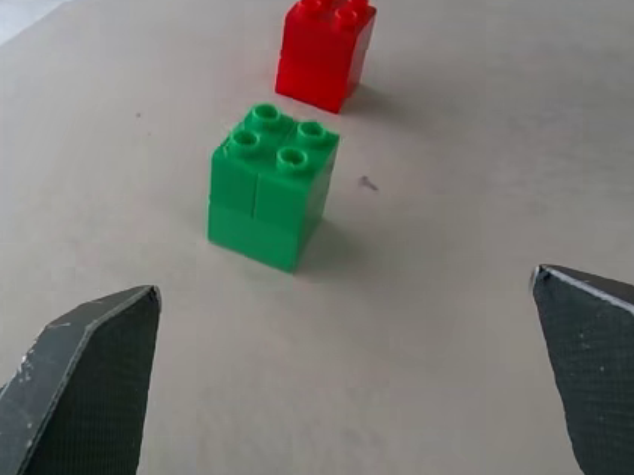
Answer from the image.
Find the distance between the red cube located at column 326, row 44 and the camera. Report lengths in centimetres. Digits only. 24.1
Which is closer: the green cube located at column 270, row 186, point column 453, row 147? green cube located at column 270, row 186
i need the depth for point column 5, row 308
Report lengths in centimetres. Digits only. 17.4
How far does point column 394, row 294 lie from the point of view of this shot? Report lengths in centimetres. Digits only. 19.7
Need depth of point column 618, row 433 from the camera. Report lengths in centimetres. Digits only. 7.9
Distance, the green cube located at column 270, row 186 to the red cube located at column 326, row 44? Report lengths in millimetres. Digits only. 91
